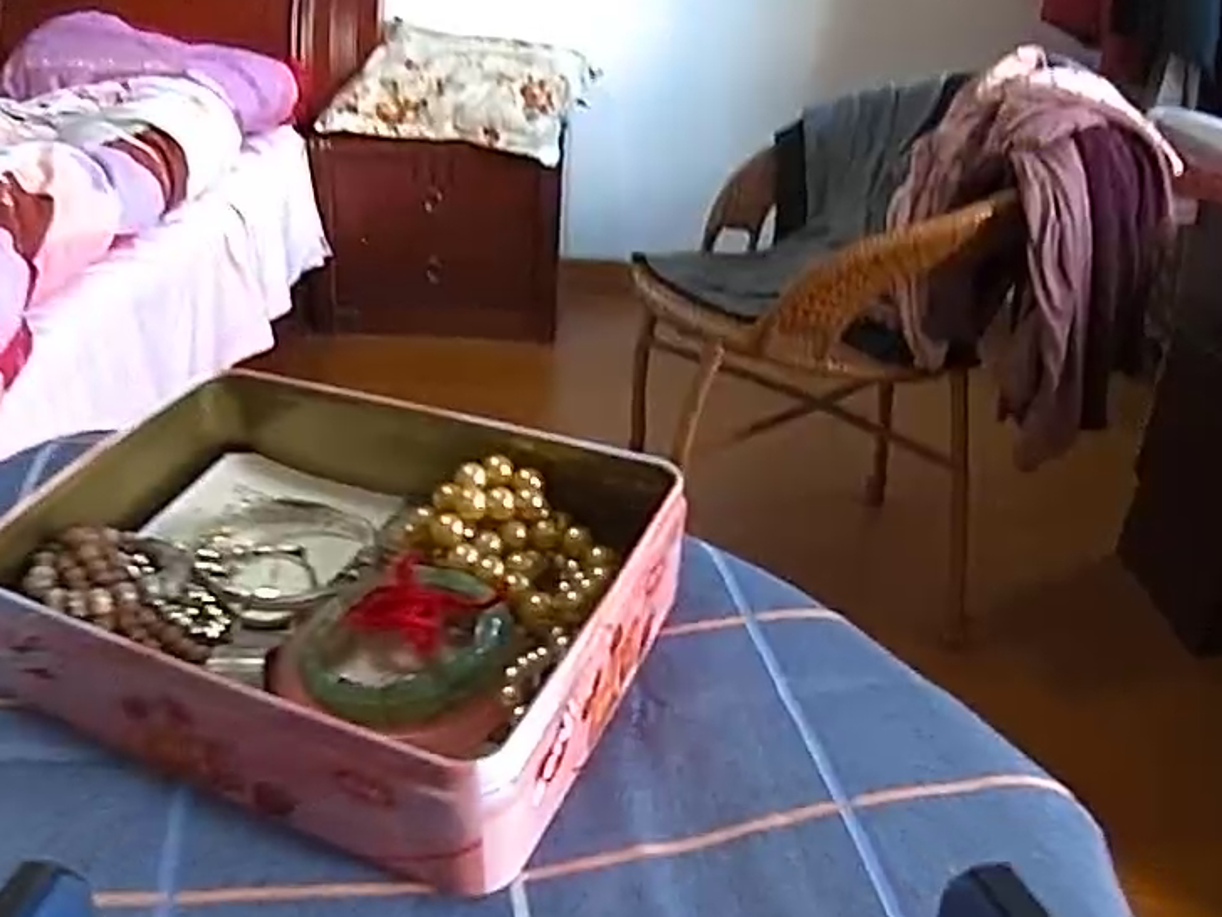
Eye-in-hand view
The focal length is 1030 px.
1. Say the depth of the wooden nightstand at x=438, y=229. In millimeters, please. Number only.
2075
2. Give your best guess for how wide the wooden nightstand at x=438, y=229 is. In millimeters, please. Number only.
493
